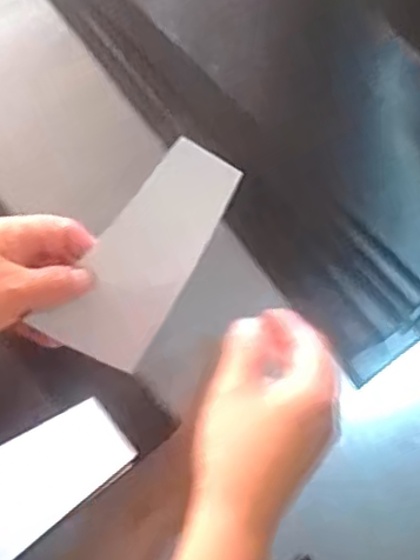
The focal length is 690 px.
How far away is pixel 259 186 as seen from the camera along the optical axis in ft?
1.842

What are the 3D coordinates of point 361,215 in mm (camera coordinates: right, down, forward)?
(119, -52, 564)

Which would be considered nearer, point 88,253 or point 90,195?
point 88,253

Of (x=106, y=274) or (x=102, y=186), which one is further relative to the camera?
(x=102, y=186)

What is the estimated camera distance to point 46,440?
47.5 centimetres

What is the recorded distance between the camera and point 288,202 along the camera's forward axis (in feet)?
1.851

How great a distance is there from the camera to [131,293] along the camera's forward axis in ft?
1.431

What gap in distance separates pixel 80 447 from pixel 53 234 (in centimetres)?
16.0

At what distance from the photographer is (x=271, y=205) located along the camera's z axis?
0.562 meters

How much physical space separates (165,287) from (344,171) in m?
0.209

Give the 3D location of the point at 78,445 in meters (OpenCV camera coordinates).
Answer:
(-0.093, 0.115, 0.476)

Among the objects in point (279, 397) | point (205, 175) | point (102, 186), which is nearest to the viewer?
point (279, 397)

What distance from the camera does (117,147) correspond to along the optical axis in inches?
20.64

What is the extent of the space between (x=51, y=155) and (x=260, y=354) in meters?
0.248

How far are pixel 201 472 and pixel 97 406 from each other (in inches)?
5.34

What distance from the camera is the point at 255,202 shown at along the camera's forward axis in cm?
55.8

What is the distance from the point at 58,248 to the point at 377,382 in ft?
0.850

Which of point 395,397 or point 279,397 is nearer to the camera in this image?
point 279,397

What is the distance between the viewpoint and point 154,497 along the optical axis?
48.1 cm

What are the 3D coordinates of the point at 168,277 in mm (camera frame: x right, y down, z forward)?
(-27, -2, 438)

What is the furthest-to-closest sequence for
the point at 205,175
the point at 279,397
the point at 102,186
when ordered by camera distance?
the point at 102,186, the point at 205,175, the point at 279,397

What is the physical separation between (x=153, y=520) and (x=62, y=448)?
0.260 ft

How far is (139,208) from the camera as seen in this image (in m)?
0.416
